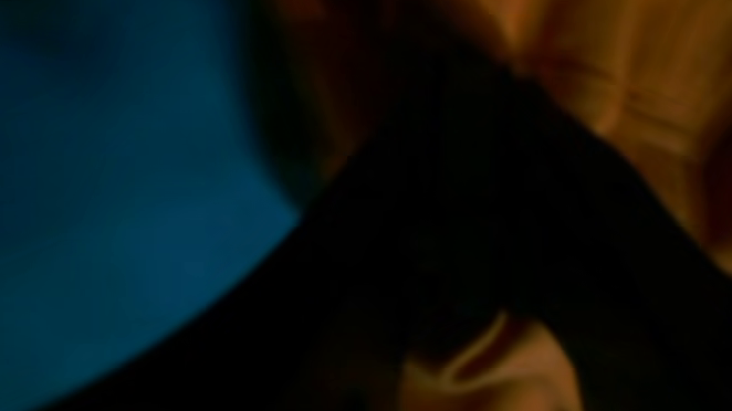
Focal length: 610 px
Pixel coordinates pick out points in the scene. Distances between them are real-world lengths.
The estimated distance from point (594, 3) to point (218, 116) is 8.2 cm.
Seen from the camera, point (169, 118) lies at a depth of 13.7 cm.
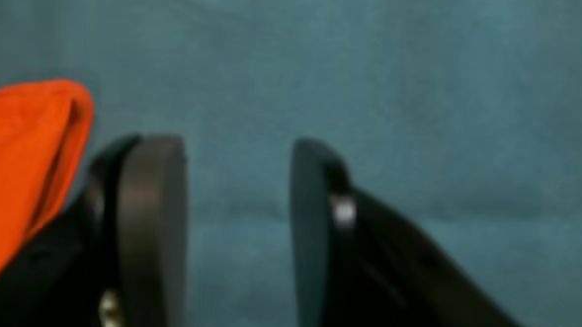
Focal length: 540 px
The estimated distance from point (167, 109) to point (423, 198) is 10.9 cm.
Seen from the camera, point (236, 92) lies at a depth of 22.4 cm.
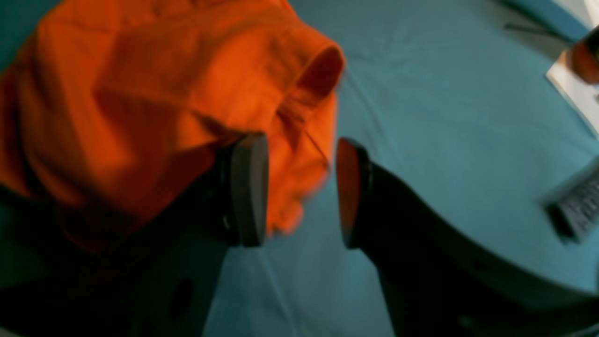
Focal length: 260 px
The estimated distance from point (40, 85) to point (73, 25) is 3.7 cm.
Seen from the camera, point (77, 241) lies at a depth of 15.6 cm.
